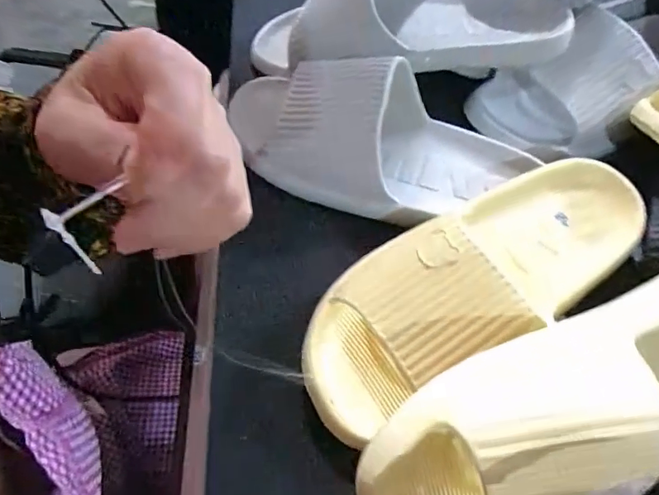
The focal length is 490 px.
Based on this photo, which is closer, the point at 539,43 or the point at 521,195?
the point at 521,195

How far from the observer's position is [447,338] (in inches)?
10.52

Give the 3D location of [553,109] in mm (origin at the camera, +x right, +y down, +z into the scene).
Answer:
(192, -118, 420)

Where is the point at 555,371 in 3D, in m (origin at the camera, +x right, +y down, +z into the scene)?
(0.102, 0.056, 0.220)

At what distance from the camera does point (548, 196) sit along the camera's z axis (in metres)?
0.339

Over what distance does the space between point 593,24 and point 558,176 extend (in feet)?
0.516

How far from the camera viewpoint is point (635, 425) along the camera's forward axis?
195 mm

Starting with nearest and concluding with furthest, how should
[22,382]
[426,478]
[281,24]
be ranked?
[426,478]
[22,382]
[281,24]

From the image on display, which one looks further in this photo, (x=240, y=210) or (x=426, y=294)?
(x=426, y=294)

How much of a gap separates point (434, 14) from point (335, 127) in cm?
17.5

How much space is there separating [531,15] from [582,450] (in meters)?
0.353

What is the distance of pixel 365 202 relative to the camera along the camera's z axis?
358mm

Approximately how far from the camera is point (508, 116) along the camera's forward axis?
1.411ft

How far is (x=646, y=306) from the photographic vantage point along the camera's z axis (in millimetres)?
251

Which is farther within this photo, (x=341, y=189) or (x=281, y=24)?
(x=281, y=24)

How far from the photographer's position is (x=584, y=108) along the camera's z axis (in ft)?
1.347

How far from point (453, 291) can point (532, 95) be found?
245 mm

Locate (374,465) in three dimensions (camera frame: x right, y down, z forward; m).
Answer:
(0.019, 0.094, 0.211)

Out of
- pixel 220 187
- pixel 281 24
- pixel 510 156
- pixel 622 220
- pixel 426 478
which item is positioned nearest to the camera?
pixel 220 187

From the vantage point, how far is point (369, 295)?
0.292 meters

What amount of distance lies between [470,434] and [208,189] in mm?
143

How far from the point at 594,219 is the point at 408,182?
13.2 centimetres

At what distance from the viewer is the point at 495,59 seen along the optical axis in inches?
16.12
